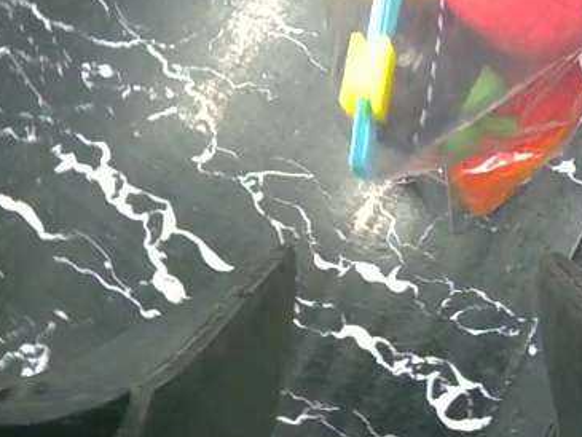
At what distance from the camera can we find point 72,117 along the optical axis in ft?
1.392

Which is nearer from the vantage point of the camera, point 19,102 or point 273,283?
point 273,283

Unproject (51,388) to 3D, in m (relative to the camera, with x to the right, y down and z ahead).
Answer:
(-0.025, 0.018, 0.081)

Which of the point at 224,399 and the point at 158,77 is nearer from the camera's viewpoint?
the point at 224,399

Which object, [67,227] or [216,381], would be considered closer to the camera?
[216,381]

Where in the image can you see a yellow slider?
(367, 75)

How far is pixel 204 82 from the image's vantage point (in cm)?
40.4

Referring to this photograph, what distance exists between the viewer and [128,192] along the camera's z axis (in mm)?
410

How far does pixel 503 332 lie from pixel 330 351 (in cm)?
9.1

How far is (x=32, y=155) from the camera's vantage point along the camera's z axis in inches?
16.87

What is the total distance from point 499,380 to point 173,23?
271 mm

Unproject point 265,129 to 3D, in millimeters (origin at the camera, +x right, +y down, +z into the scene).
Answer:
(-12, -50, 391)

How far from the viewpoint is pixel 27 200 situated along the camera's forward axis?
426mm

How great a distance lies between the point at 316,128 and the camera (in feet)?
1.258

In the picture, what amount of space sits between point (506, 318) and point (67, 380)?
0.973 ft

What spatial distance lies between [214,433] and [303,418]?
28.5 centimetres

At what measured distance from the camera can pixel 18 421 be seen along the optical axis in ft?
0.178

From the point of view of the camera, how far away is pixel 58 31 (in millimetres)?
432
